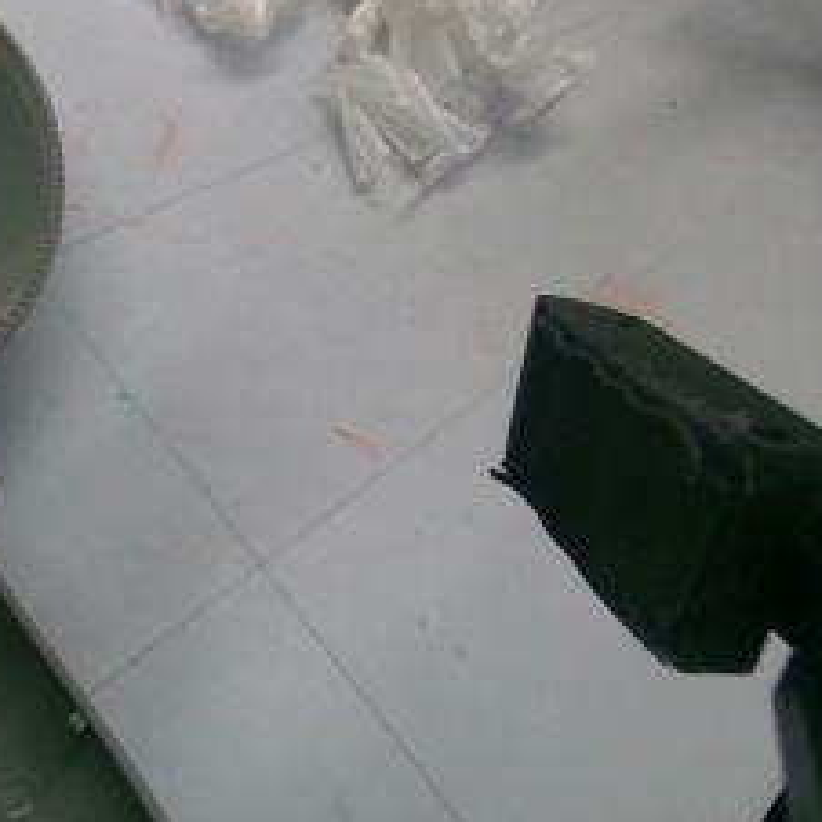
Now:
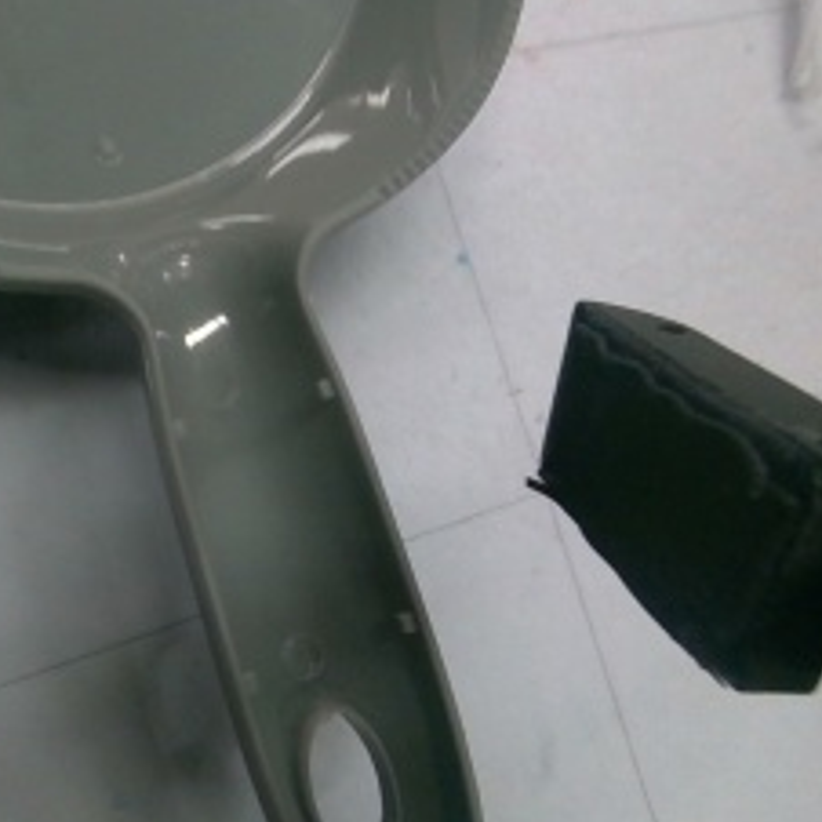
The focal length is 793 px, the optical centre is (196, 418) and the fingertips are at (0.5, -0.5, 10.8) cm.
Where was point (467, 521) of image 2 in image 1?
[194, 618]
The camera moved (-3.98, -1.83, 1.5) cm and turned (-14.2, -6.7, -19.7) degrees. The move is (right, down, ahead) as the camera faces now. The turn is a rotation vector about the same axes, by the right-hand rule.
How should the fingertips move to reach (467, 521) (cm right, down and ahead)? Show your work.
Match in image 1: (194, 618)
Lens distortion: small
With the camera's turn undone = (194, 618) rotated by (14.2, 6.7, 19.7) degrees = (252, 425)
Disparity in x = 252 - 467 = -215 px
Pixels from centre = 252 - 196 = 56 px
Depth = (focal length × move right - pixels from centre × move ahead) / disparity = (793 × (-3.98) - 56 × 1.5) / (-215) = (-3156.14 - 84) / (-215) = -3240.14 / (-215) = 15.1 cm
Right of the camera = (x - centre x) × depth / focal length = (467 - 196) × 15.1 / 793 = 5.2 cm
Down from the camera = (y - centre y) × depth / focal length = (521 - 418) × 15.1 / 793 = 2.0 cm
From the fingertips = (right, down, depth) - fingertips = (5.2, 2.0, 15.1) - (0.5, -0.5, 10.8) = (4.7, 2.5, 4.3) cm
Would the fingertips close on that exact spot? no
